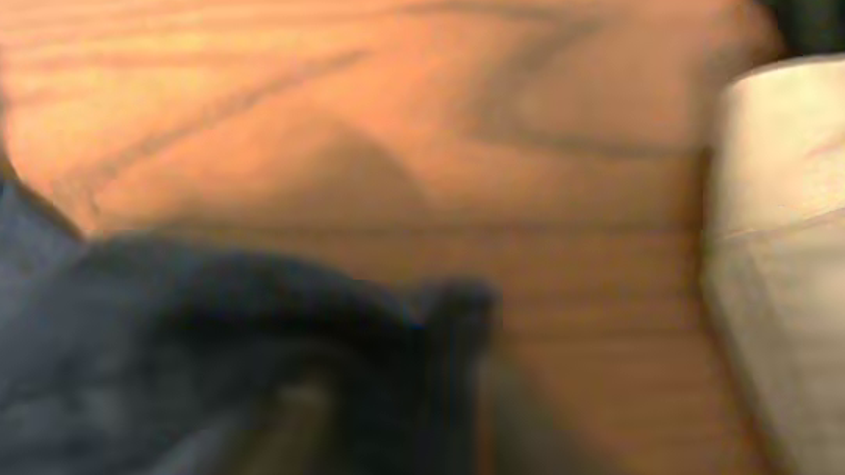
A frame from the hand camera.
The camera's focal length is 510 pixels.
Can you confirm the jaws are lined up with the beige garment @ (809, 244) to within 40 millimeters? -> no
How far should you strafe to line up with the shorts @ (171, 352)? [millimeters] A rough figure will do. -> 60 millimeters left
Question for the scene: gripper goes 17 millimeters ahead in its facing direction — is the shorts @ (171, 352) still beyond it? -> yes
How much further along its pointing direction must the tool tip go to reach the level of the beige garment @ (809, 244)? [millimeters] A rough figure will do. -> roughly 24 millimeters
